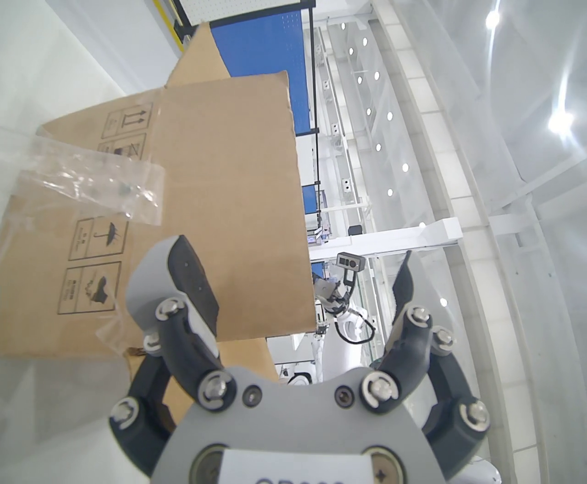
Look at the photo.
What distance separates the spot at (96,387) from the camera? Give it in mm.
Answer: about 241 mm
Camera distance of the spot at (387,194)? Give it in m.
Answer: about 6.137 m
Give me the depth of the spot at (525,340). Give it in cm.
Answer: about 359.1 cm
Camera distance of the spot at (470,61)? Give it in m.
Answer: about 3.677 m
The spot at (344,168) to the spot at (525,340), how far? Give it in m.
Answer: about 5.540 m
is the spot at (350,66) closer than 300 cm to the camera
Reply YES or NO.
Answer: NO
